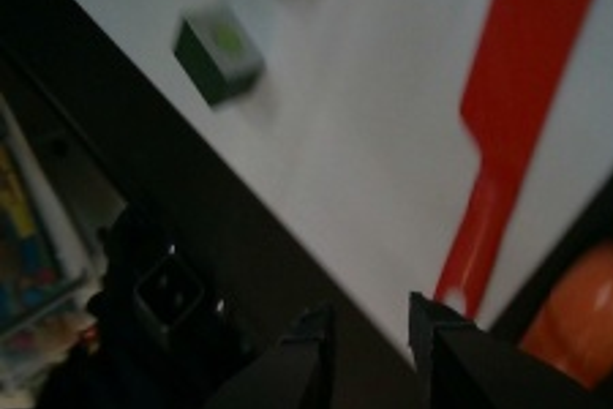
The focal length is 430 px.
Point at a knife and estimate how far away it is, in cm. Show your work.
Pixel: (519, 83)
Edges: (464, 87), (546, 118)
Size in pixels = √((546 − 464)² + (118 − 87)²) = 88 px
Actual size ≈ 3.9 cm
Depth = focal length × actual size ÷ size in pixels = 430 × 3.9 ÷ 88 = 19.1 cm
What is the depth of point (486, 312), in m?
0.24
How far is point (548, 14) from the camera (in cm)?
18.0
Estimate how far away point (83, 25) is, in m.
0.34
